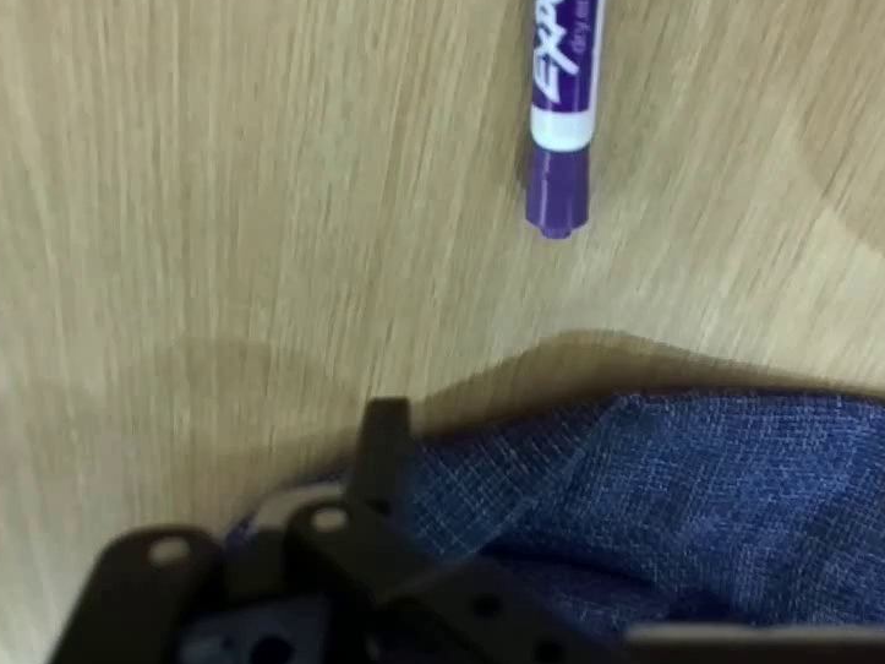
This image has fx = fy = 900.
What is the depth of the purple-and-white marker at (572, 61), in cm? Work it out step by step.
Actual size ≈ 1.7 cm
Opposite edges: (533, 60), (599, 63)
Size in pixels = √((599 − 533)² + (63 − 60)²) = 66 px
Depth = focal length × actual size / size in pixels = 900 × 1.7 / 66 = 23.2 cm
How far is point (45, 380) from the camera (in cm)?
30.2
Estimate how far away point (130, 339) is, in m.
0.29
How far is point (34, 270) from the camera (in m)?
0.28
